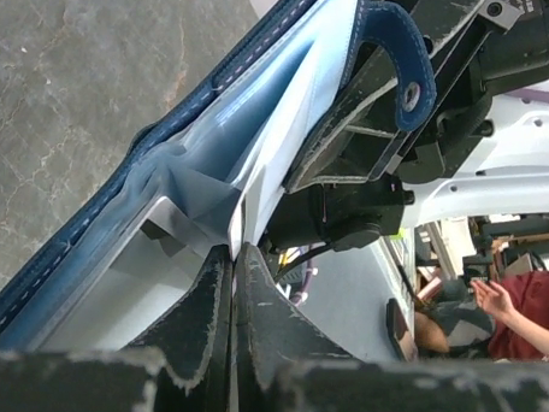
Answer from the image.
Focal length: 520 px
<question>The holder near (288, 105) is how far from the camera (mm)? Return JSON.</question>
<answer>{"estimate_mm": 134}</answer>
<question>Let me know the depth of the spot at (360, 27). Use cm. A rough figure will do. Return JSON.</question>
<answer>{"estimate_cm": 15}</answer>
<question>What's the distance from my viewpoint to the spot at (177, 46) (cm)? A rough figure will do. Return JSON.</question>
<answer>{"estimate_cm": 47}</answer>
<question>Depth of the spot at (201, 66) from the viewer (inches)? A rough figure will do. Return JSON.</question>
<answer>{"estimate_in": 20}</answer>
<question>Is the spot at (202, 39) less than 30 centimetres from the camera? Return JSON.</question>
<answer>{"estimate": false}</answer>
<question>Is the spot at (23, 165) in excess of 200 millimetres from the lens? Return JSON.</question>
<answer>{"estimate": true}</answer>
